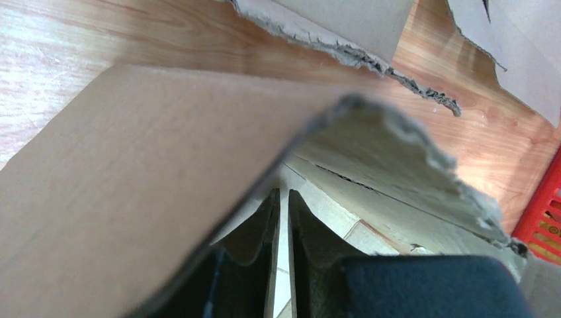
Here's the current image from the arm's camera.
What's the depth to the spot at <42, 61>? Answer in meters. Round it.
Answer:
0.10 meters
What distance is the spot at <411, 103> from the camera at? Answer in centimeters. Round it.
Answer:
20 centimeters
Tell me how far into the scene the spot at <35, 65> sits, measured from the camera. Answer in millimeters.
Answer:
99 millimeters
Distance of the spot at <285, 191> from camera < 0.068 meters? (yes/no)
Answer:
no
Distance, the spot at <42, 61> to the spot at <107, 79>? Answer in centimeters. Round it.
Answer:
2 centimeters
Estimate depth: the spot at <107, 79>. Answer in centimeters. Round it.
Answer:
11 centimeters
